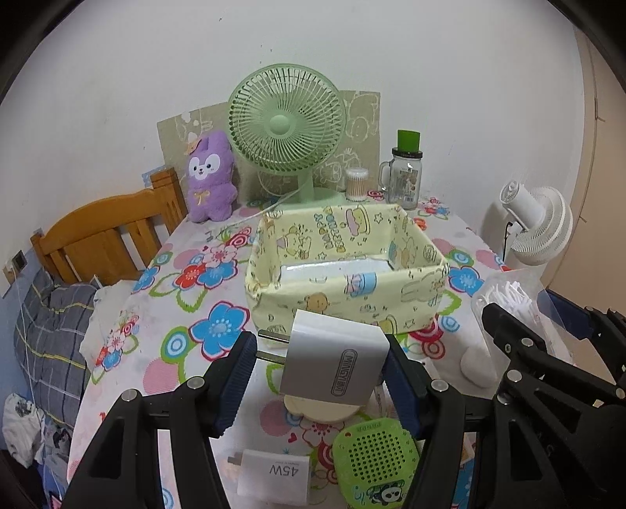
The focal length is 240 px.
- What's the z-distance of the silver-white charger plug at (333,358) from the camera in centimeters?
- From the viewpoint of this photo, the silver-white charger plug at (333,358) is 10.1 centimeters away.
- Depth order question: does the green fan at (288,129) come after the green perforated case at (376,462) going away from the camera? Write 1 for yes and 0 for no.
- 1
- From this vantage point, how far off is the spot at (124,374) in centimeters?
- The spot at (124,374) appears at a camera distance of 22.5 centimeters.
- The yellow cartoon-print fabric box at (344,292) — depth in centimeters?
- Judging by eye, the yellow cartoon-print fabric box at (344,292) is 20.4 centimeters from the camera.
- Work out how far the flowered tablecloth at (188,313) is from the camera's viewpoint. Answer in centimeters.
- In this image, the depth of the flowered tablecloth at (188,313) is roughly 31.3 centimeters.
- depth from camera for the spot at (275,184)
Answer in centimeters.
- The z-distance from the camera to the spot at (275,184) is 60.5 centimeters.
- camera to the spot at (225,327) distance pls
Answer in centimeters.
- Judging by eye, the spot at (225,327) is 29.4 centimeters from the camera.
